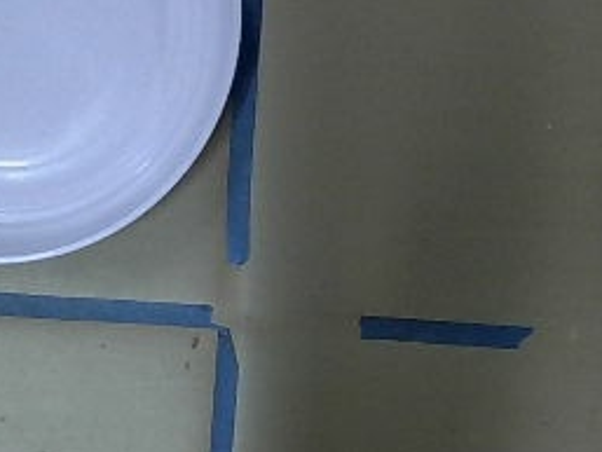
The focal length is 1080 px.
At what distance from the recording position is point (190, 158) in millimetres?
441

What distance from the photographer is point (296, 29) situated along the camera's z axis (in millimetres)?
461

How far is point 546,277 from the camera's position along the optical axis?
47.0 cm

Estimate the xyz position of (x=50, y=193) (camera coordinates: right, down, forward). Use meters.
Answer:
(-0.106, -0.014, 0.454)

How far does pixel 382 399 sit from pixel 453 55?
150mm

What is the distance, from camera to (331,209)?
46.6 cm

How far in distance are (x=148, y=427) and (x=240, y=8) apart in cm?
18.3

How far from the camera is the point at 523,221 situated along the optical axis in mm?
469

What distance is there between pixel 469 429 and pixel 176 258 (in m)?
0.148

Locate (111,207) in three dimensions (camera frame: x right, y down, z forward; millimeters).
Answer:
(-79, -8, 448)

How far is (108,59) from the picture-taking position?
17.84 inches

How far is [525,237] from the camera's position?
469 mm

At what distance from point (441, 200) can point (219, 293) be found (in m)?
0.104

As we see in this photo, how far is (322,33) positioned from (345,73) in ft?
0.063

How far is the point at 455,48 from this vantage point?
46.4 cm

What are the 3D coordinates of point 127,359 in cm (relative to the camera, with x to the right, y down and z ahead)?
(-7.5, 5.8, 46.6)

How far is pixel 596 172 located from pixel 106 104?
209 millimetres

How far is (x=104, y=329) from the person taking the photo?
46.5 centimetres
